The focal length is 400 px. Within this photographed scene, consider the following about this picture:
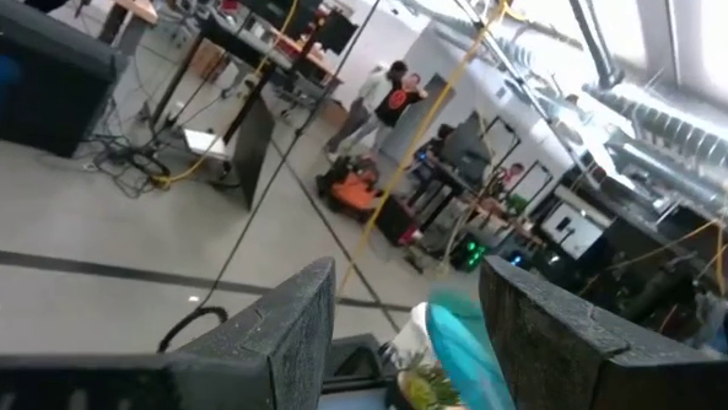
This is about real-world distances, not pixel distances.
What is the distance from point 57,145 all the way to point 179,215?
67.9 centimetres

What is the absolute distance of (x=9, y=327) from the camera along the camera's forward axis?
1.29 metres

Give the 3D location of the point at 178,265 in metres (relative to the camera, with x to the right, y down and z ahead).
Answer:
(-0.928, 0.305, 2.006)

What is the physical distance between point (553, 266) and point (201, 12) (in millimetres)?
4445

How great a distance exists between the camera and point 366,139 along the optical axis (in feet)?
13.33

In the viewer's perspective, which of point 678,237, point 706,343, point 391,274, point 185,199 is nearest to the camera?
point 706,343

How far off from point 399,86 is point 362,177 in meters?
0.97

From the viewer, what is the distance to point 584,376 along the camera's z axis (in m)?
0.06

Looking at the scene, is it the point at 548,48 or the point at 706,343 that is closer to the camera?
the point at 706,343

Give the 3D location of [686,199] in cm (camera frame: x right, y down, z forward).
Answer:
(348.9, -6.0, 414.3)

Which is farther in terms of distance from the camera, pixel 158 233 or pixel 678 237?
pixel 678 237

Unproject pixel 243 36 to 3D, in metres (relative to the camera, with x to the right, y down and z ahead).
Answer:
(-0.803, -1.129, 2.687)

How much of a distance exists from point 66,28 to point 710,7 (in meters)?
4.30

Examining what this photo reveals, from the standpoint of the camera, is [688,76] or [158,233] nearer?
[158,233]

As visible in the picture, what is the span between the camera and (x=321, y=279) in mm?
90

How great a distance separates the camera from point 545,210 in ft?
15.71

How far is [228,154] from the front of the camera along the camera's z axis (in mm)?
3036

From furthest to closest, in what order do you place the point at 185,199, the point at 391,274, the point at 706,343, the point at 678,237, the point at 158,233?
1. the point at 678,237
2. the point at 391,274
3. the point at 185,199
4. the point at 158,233
5. the point at 706,343

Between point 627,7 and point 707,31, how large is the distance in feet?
2.12

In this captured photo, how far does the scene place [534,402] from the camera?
0.256 ft

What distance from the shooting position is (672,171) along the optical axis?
419.1 cm

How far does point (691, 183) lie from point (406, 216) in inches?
119.03

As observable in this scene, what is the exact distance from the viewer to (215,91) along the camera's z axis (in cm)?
381.1
